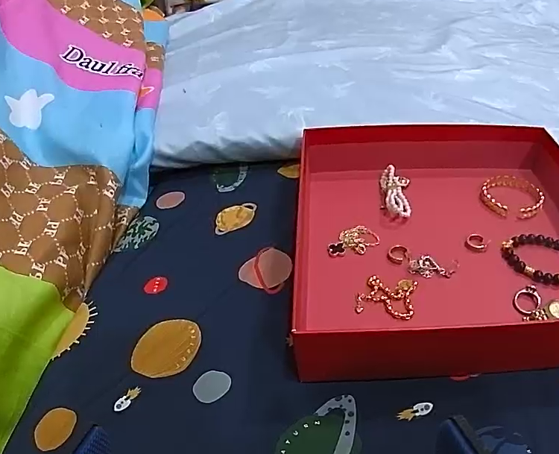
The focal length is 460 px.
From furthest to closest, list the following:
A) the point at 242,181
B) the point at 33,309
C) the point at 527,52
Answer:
the point at 527,52 > the point at 242,181 > the point at 33,309

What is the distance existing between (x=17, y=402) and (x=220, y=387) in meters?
0.15

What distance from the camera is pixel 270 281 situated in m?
0.34

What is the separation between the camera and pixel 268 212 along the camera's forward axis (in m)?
0.41

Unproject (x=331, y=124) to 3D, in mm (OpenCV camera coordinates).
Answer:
(51, -102, 446)

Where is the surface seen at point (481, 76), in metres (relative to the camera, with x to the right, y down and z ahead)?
(0.256, -0.200, 0.527)

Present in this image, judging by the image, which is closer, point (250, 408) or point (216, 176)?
point (250, 408)

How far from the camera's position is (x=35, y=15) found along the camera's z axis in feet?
1.64

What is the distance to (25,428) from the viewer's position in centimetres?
25.6

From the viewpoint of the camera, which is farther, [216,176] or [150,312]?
[216,176]

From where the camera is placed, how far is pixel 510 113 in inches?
17.29

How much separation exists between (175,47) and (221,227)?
1.572 ft

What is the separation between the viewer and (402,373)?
251 mm

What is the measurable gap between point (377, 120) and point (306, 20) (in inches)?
17.47

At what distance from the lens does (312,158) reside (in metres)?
0.43

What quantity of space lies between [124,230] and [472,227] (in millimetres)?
316

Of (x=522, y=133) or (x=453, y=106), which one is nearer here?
(x=522, y=133)

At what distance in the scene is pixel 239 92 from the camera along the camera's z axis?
530 millimetres

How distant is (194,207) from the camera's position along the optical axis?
1.424ft

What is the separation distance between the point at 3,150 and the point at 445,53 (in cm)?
57.0

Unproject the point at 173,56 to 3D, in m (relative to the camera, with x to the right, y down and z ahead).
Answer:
(-0.168, -0.281, 0.696)

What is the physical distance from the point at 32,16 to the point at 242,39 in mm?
341

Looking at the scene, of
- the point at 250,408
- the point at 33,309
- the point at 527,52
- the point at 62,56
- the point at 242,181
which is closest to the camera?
the point at 250,408
